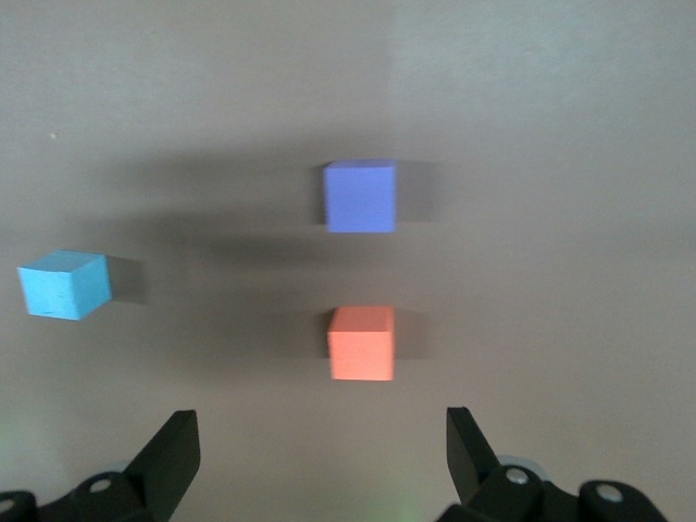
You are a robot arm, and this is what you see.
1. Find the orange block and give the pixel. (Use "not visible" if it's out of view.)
<361, 344>
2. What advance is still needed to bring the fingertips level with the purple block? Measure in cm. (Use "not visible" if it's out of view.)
23.0
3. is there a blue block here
yes
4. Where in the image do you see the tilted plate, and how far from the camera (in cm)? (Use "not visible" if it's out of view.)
not visible
